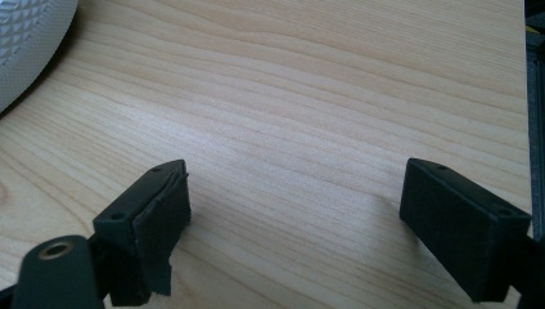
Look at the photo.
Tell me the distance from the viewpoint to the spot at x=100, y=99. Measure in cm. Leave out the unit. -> 13.0
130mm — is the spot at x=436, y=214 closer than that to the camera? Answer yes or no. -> yes
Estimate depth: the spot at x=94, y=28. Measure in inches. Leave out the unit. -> 6.1
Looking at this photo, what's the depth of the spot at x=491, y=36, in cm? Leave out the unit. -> 14.8
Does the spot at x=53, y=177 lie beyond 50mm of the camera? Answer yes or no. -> yes
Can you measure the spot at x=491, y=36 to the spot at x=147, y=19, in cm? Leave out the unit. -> 18.9
